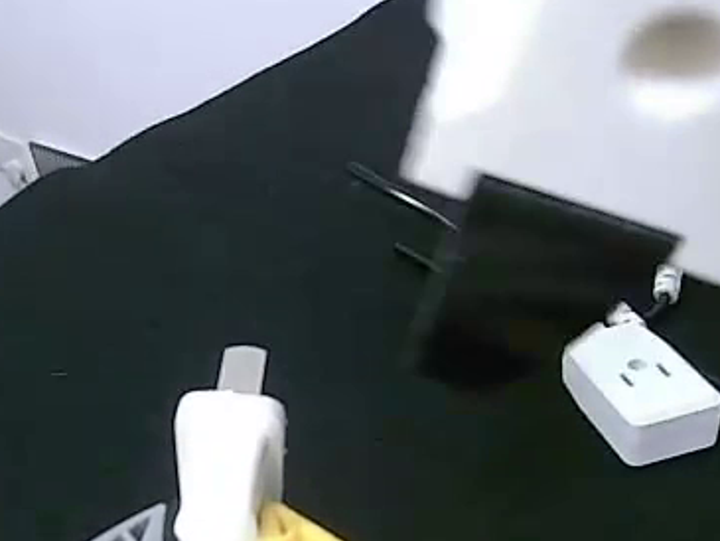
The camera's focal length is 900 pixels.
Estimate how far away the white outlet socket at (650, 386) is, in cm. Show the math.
Real size ≈ 3.5 cm
Edges: (597, 432), (683, 359)
Size in the image = √((683 - 597)² + (432 - 359)²) = 113 px
Depth = focal length · real size / size in the image = 900 · 3.5 / 113 = 27.9 cm
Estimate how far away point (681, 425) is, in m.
0.277
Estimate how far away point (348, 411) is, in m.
0.334
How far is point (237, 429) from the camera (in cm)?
12.0
